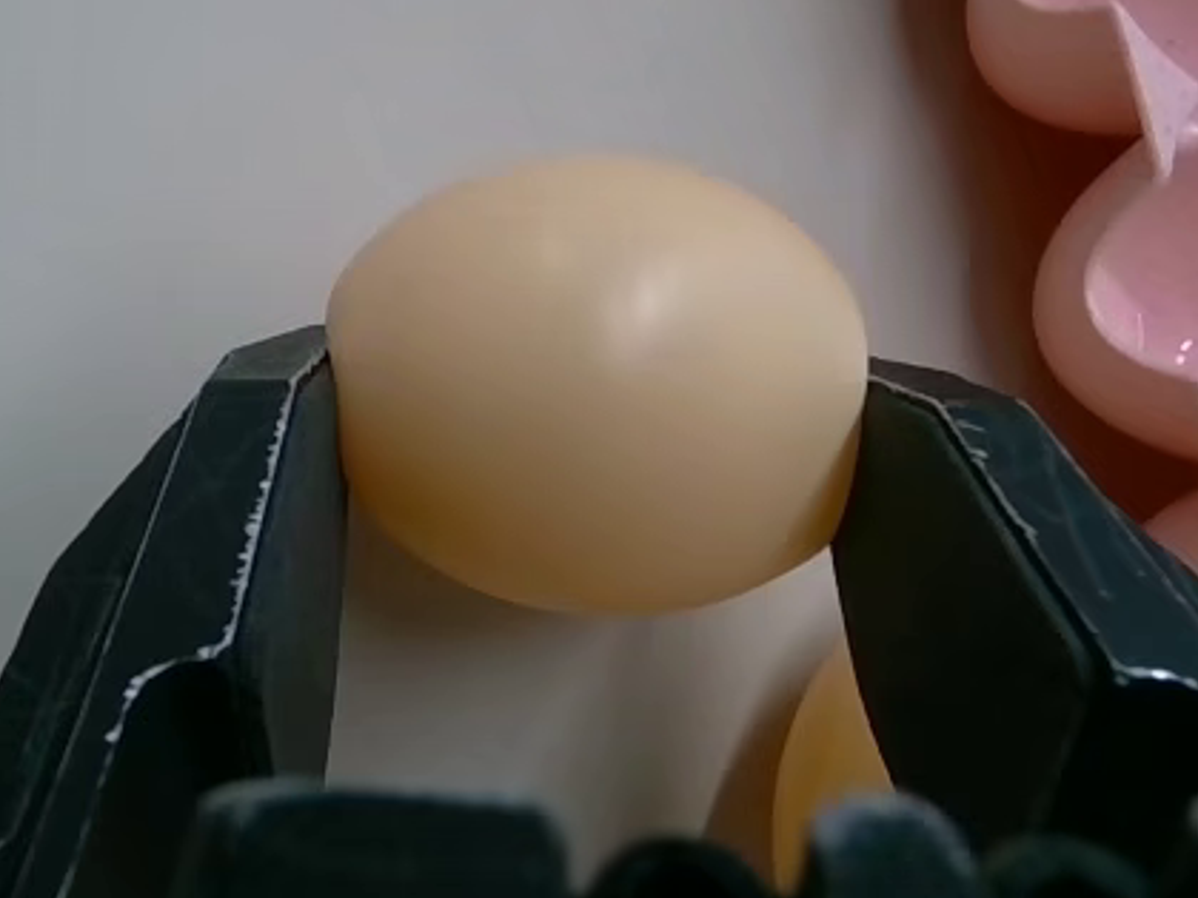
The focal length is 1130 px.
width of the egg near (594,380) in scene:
4.1 centimeters
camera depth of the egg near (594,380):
8.0 centimeters
